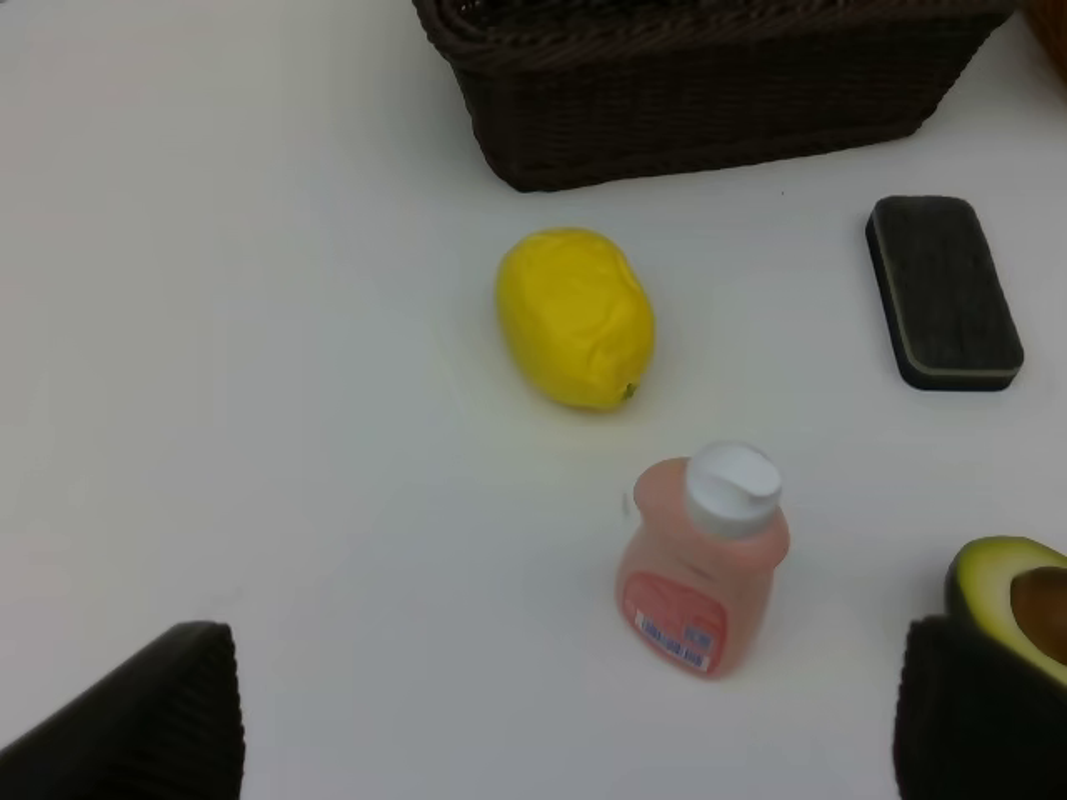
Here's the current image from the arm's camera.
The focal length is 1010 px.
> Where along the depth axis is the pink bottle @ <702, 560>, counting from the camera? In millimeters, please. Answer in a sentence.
The pink bottle @ <702, 560> is at a depth of 332 millimeters.
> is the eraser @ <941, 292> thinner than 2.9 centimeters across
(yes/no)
No.
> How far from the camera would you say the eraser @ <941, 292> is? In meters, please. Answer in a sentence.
The eraser @ <941, 292> sits 0.461 meters from the camera.
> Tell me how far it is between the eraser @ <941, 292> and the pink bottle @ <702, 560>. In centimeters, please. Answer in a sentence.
The Euclidean distance from the eraser @ <941, 292> to the pink bottle @ <702, 560> measures 20.8 centimeters.
